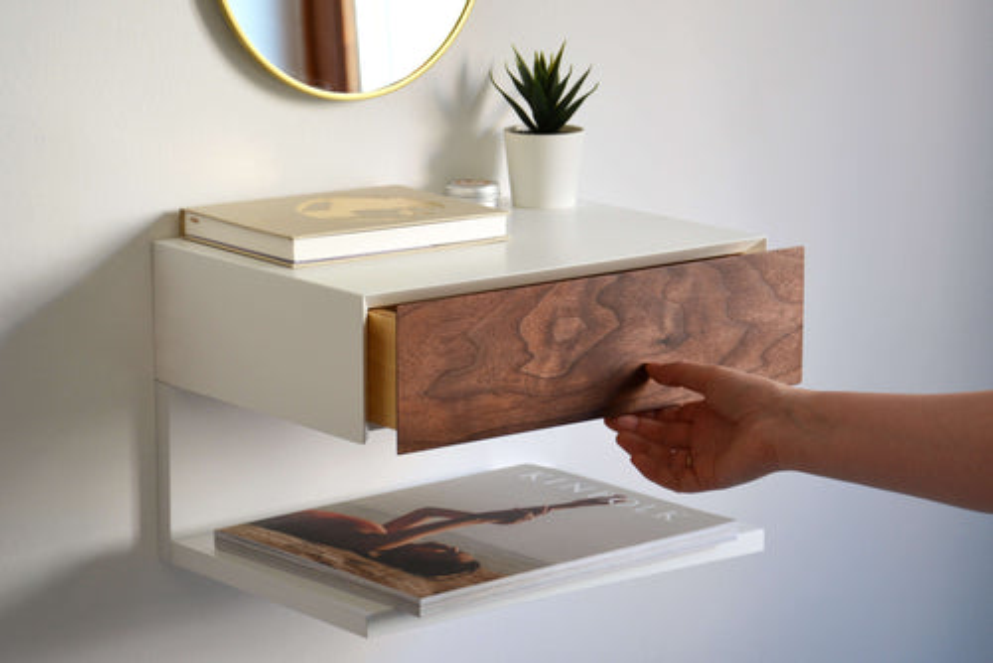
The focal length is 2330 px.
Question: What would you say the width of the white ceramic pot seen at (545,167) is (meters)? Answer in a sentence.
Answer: The span of the white ceramic pot seen at (545,167) from edge to edge is 0.053 m.

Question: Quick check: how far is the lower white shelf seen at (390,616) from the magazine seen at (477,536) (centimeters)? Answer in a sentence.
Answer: The actual distance between the lower white shelf seen at (390,616) and the magazine seen at (477,536) is close to 12.4 cm.

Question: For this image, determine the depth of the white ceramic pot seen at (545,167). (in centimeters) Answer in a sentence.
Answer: In this image, the depth of the white ceramic pot seen at (545,167) is roughly 166.0 cm.

